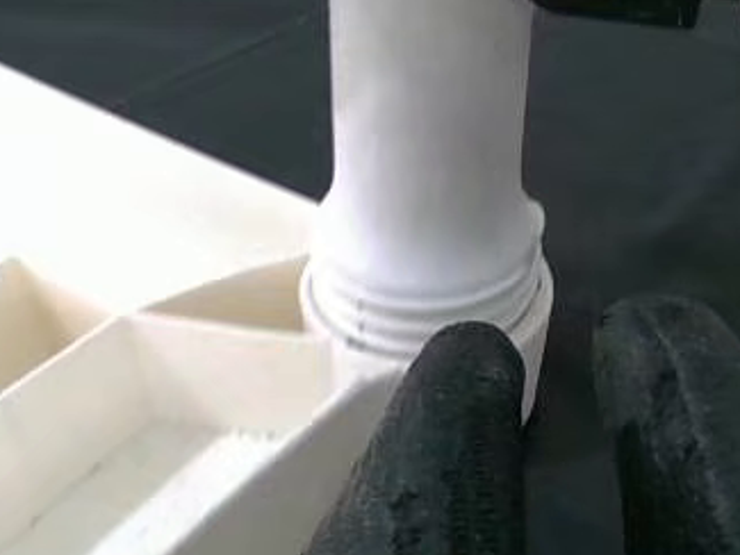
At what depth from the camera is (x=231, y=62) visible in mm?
421

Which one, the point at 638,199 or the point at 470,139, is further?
the point at 638,199

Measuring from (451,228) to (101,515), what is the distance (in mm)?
99

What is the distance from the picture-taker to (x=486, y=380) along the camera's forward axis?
0.08 meters

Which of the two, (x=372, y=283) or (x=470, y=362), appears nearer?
(x=470, y=362)

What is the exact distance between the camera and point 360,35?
0.17 metres

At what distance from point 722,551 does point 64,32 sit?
1.473 ft

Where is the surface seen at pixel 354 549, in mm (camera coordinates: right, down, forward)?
(-1, 19, 67)

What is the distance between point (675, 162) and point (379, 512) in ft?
0.99

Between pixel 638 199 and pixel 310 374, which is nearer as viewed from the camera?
pixel 310 374

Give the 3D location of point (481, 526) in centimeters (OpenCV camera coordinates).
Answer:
(0.8, 1.8, 6.6)

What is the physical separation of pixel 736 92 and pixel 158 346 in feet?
0.92

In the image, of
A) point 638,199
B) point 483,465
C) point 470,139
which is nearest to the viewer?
point 483,465

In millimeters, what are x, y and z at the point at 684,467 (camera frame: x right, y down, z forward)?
(24, 14, 68)

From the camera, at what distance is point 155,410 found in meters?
0.23

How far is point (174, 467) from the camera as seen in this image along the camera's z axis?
220mm

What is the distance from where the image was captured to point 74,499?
217 mm

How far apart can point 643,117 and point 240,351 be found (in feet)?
0.73

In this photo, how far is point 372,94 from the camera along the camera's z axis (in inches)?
6.91

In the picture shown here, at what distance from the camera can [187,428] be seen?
0.23 m

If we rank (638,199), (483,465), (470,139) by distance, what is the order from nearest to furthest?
1. (483,465)
2. (470,139)
3. (638,199)

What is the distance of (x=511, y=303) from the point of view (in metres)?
0.20
